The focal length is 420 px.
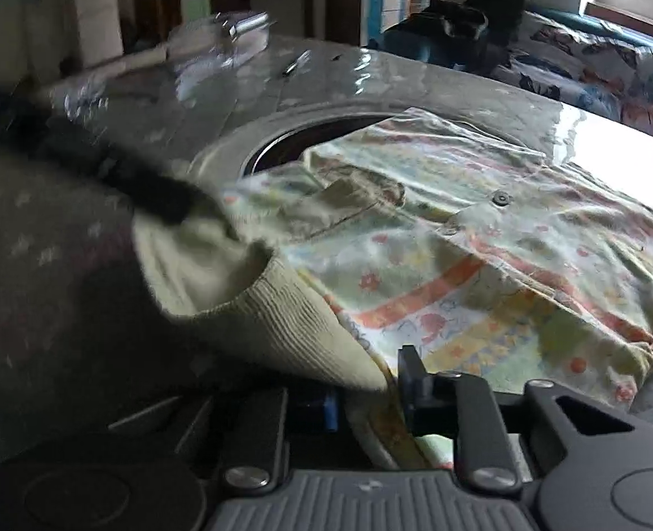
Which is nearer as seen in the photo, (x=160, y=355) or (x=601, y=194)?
(x=160, y=355)

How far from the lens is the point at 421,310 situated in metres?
0.21

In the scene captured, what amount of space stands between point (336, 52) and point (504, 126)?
1.211ft

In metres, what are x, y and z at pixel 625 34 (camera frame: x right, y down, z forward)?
(1.292, -1.031, 1.291)

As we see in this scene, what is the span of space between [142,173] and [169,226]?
2.4 centimetres

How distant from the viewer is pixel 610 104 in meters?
1.31

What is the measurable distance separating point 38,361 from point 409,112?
0.41 meters

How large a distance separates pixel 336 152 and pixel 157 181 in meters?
0.23

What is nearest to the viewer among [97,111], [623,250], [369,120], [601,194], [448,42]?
[623,250]

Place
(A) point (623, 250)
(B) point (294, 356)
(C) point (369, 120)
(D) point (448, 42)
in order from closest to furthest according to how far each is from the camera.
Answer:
(B) point (294, 356), (A) point (623, 250), (C) point (369, 120), (D) point (448, 42)

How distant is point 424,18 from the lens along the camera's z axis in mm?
1381

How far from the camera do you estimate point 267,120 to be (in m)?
0.43

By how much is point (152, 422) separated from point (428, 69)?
2.080 ft

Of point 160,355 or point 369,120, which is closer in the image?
point 160,355

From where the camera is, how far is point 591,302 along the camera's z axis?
21.1cm

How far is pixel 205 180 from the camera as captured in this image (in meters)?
0.34

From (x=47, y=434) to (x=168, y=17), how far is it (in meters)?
4.37

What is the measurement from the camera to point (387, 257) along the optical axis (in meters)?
0.23

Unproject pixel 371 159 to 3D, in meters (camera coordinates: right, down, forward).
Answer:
(0.038, -0.092, 0.356)

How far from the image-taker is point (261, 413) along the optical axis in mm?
81

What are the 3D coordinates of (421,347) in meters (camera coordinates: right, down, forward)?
(0.044, 0.039, 0.191)

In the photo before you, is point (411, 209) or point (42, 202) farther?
point (42, 202)

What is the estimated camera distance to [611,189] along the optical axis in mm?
307
